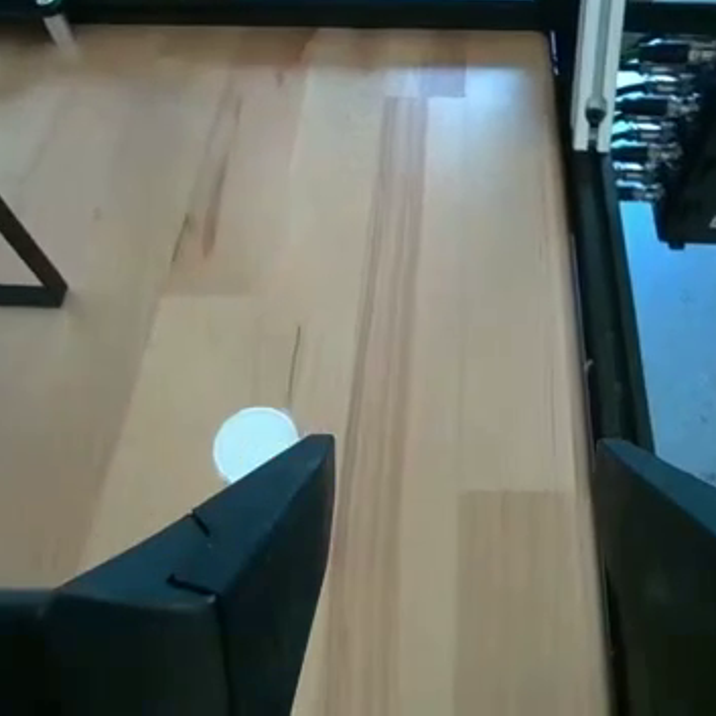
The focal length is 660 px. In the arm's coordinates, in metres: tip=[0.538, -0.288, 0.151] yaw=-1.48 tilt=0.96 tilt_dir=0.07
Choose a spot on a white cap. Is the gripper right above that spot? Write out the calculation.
White cap: at (260, 431)
Going straight down, the gripper lands at: (432, 647)
Gap right in the picture ~ -0.056 m
Gap up in the picture ~ 0.051 m
Picture right, in the arm's axes = (cos(yaw), sin(yaw)) = (cos(-1.48), sin(-1.48)) = (0.091, -0.996)
Picture up, in the arm's axes = (-sin(yaw), cos(yaw)) = (0.996, 0.091)
Move = gap right * picture right + gap up * picture up = -0.056 * (0.091, -0.996) + 0.051 * (0.996, 0.091) = (0.046, 0.060) m
New position = tip + move = (0.538, -0.288) + (0.046, 0.060) = (0.584, -0.228) m
Length of the move = sqrt(0.046**2 + 0.060**2) = 0.076 m
Lined up (within 0.02 m)? 0.076 >= 0.02, so no
